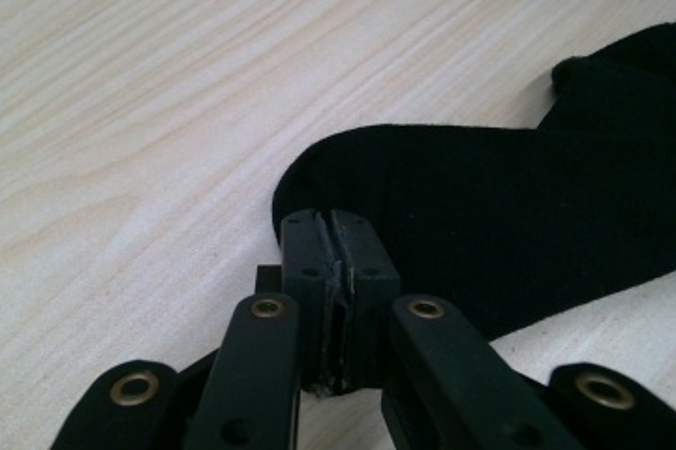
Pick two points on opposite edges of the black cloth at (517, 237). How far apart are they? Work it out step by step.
Real span ≈ 5.3 cm
Endpoints: (480, 127), (544, 315)
Span in the image = √((544 − 480)² + (315 − 127)²) = 199 px
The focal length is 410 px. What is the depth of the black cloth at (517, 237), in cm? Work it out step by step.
Distance from the camera = focal length × real span ÷ span in the image = 410 × 5.3 ÷ 199 = 10.9 cm
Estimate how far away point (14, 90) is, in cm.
15.0
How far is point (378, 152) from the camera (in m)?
0.11
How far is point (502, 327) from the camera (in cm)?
9.0
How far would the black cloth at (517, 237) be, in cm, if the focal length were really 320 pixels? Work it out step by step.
Distance from the camera = focal length × real span ÷ span in the image = 320 × 5.3 ÷ 199 = 8.5 cm
